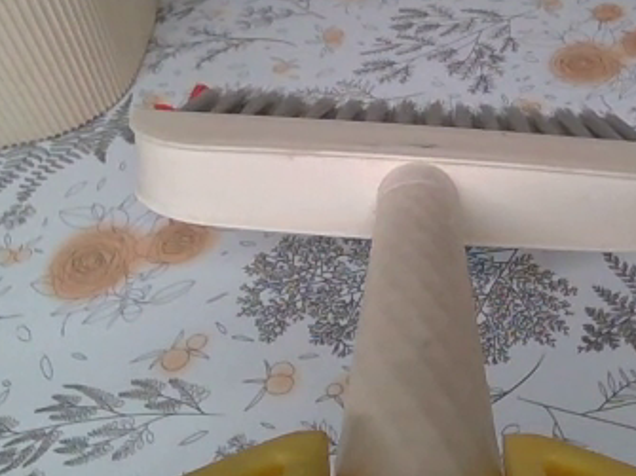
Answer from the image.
Query: Compute the depth of the spot at (150, 342) in camera coordinates. I need it in millimetres. Answer in JSON.
Result: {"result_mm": 328}
Query: Say which is more distant from the camera: the spot at (378, 160) or the spot at (177, 255). Answer in JSON.
Result: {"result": "spot at (177, 255)"}
Query: What distance is the brush at pixel (418, 169) from the camera at, in millimetres? Answer in JSON.
Result: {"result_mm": 179}
Query: How far does the camera sit from the spot at (38, 135), in millimetres? Answer in JSON.
Result: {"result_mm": 437}
Query: How far would I have to move to get from the brush at pixel (418, 169) to the spot at (378, 160) in a straight line, in millimetres? Answer in JSON.
Result: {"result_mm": 11}
Query: How far off is the spot at (38, 135) from the spot at (177, 255), in millimetres? Answer in JSON.
Result: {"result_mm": 137}
Query: Quick sanity check: the spot at (88, 114) more than 900 millimetres out from the camera? Answer in JSON.
Result: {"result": false}
